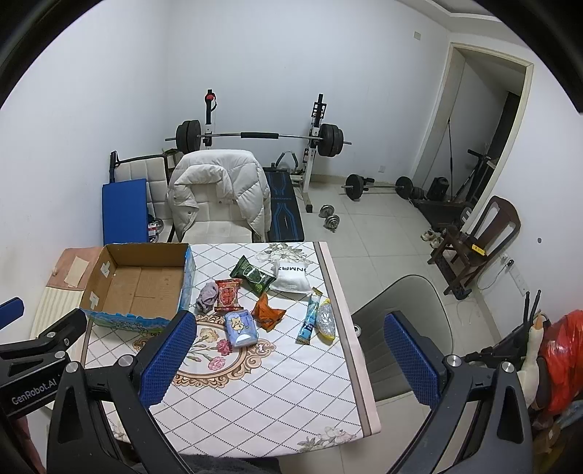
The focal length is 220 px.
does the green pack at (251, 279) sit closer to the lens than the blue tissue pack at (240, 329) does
No.
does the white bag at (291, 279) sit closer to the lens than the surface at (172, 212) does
Yes.
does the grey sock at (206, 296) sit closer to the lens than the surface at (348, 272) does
Yes.
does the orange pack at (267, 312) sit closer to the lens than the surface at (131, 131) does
Yes.
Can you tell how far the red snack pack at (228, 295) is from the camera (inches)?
Approx. 24.8 inches.
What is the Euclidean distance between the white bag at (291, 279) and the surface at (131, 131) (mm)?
Approx. 1566 millimeters.
